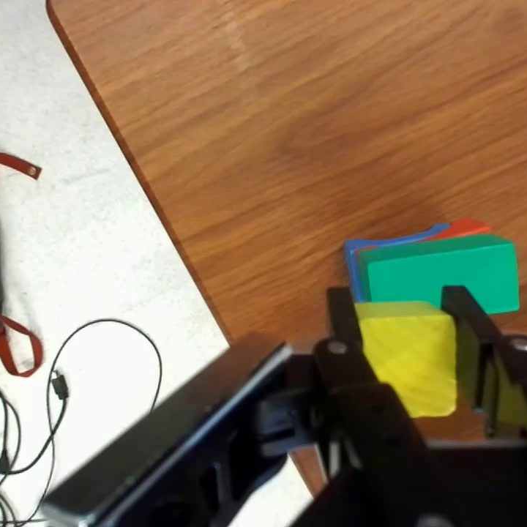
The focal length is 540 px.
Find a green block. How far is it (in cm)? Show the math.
Location: (405, 271)
Opposite edges: (363, 287), (517, 270)
Apparent size = √((517 − 363)² + (287 − 270)²) = 155 px
True size ≈ 6.1 cm
Distance = focal length × true size ÷ apparent size = 540 × 6.1 ÷ 155 = 21.3 cm
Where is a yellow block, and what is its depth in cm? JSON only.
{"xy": [409, 330], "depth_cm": 15.7}
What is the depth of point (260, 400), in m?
0.111
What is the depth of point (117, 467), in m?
0.087
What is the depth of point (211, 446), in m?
0.095
